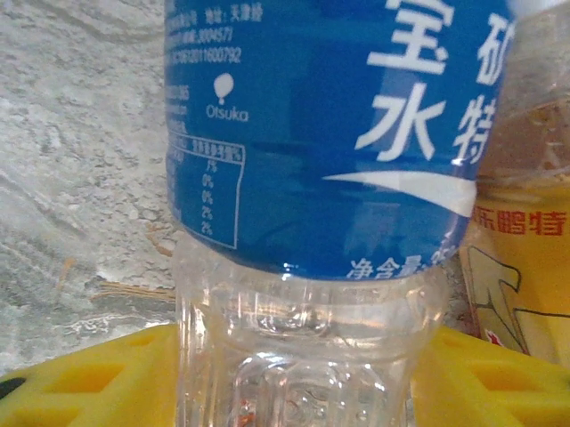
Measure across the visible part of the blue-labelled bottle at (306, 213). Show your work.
Actual size: about 5.8 cm
Endpoints: (173, 213), (470, 213)
Size in the image = 470 - 173 = 297 px
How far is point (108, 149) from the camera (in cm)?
10.3
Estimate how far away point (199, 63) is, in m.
0.058
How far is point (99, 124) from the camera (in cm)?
10.0
